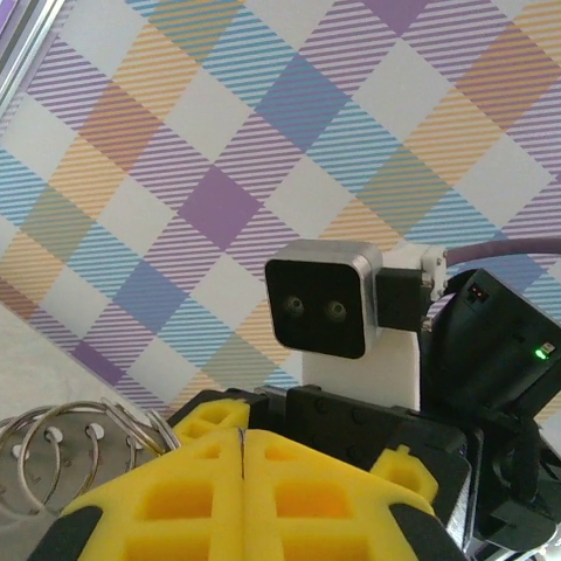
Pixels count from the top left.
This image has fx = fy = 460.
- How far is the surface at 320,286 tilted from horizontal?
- approx. 68°
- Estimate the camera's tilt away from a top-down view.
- approx. 75°
